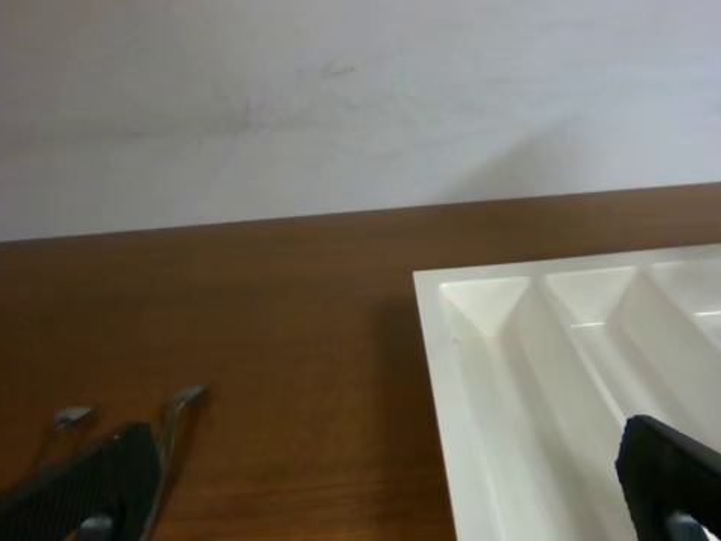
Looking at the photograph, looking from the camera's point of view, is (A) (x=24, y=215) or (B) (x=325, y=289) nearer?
(B) (x=325, y=289)

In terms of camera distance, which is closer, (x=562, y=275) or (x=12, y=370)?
(x=562, y=275)

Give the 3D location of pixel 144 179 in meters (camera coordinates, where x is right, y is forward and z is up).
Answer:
(-0.264, 0.616, 0.112)

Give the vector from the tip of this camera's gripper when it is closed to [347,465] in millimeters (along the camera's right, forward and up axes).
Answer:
(-13, 197, -82)

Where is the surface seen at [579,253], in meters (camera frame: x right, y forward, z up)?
(0.219, 0.474, 0.017)

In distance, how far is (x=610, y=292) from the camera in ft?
1.19

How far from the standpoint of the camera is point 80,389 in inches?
15.02

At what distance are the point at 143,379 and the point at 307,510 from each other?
0.604 feet

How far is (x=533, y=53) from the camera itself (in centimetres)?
53.0

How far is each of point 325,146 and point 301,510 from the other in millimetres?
424

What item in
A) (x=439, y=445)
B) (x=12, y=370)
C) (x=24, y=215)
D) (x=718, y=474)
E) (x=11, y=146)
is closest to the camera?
(x=718, y=474)

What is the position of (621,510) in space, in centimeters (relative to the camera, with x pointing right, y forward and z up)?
(13.5, 24.2, -12.4)

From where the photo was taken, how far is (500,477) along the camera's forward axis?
0.905 feet

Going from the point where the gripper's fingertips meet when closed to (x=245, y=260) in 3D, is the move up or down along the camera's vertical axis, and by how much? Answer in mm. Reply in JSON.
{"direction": "up", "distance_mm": 45}

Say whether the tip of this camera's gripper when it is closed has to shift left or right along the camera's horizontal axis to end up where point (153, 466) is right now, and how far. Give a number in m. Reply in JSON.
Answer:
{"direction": "left", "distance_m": 0.046}

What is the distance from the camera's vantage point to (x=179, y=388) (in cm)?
37.0

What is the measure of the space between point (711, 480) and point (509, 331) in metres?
0.32

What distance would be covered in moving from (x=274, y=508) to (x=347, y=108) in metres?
0.43

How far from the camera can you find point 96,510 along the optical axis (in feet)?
0.26

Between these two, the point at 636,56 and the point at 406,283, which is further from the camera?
the point at 636,56

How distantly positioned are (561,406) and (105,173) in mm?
576

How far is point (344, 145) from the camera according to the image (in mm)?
586

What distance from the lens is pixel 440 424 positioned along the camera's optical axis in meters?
0.25

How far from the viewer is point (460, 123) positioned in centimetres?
56.9

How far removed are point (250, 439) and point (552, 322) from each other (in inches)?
8.59

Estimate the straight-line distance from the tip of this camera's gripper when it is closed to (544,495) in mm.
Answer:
214

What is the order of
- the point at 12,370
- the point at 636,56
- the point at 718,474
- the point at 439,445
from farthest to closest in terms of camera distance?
the point at 636,56
the point at 12,370
the point at 439,445
the point at 718,474
